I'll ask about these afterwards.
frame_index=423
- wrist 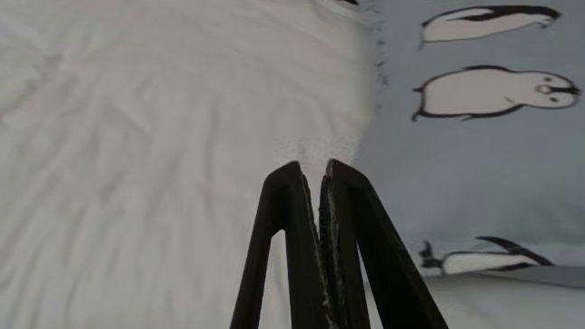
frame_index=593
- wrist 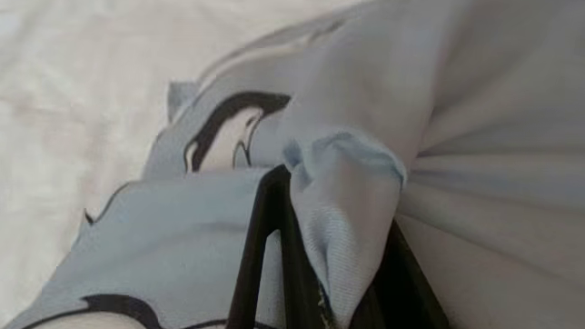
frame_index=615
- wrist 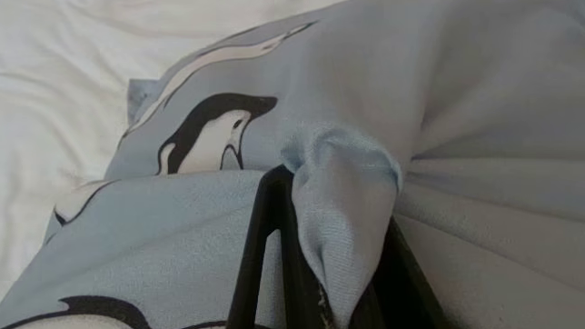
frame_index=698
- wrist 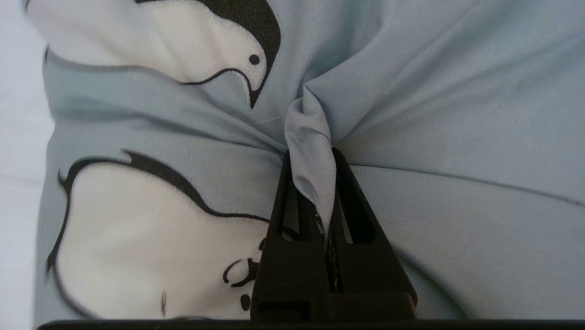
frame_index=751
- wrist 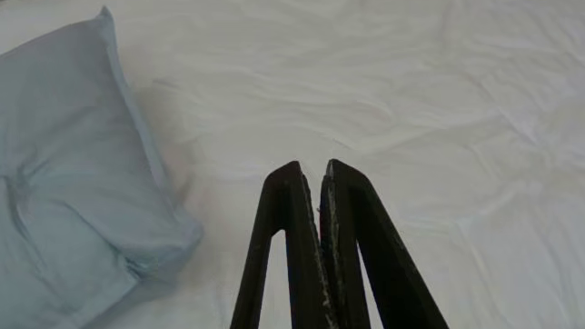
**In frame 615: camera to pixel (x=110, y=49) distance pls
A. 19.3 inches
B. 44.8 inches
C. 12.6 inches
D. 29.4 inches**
D

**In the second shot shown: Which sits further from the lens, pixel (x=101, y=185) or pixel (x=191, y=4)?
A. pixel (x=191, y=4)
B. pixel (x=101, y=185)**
A

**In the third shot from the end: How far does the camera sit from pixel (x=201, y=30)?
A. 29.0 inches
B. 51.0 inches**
A

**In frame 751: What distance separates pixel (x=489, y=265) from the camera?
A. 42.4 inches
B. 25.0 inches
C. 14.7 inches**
B

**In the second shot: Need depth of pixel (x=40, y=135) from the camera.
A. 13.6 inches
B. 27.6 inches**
B

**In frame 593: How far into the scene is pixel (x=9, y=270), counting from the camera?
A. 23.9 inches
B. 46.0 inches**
A

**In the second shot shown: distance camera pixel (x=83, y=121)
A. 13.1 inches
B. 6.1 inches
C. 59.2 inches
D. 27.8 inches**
D

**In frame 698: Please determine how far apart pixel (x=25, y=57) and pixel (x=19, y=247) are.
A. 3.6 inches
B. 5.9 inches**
B

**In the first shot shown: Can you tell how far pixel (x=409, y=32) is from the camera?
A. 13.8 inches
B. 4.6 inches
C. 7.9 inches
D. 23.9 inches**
D

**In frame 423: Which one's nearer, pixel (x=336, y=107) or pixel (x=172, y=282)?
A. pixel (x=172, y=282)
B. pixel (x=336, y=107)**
A

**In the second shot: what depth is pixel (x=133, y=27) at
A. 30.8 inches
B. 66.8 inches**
A

